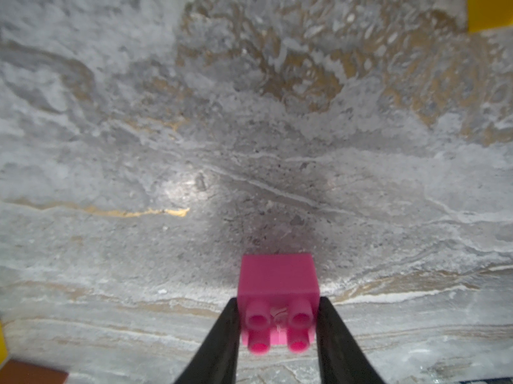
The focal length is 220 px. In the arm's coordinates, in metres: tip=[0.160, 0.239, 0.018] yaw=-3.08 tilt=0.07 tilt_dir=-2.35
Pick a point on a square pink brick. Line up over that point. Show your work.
Square pink brick: pixel (277, 283)
Spot straight below the gripper: (282, 310)
Gap right in the image ≈ -0.002 m
Gap up in the image ≈ 0.017 m
Image right, in the arm's axes = (cos(yaw), sin(yaw)) = (cos(-3.08), sin(-3.08)) = (-0.998, -0.062)
Image up, in the arm's axes = (-sin(yaw), cos(yaw)) = (0.062, -0.998)
Move = gap right × image right + gap up × image up = -0.002 × (-0.998, -0.062) + 0.017 × (0.062, -0.998) = (0.003, -0.017) m
New position = tip + move = (0.160, 0.239) + (0.003, -0.017) = (0.163, 0.222) m
Distance to move = √(0.003² + (-0.017)²) = 0.017 m
Already lined up (within 0.02 m)? 0.017 < 0.02, so yes
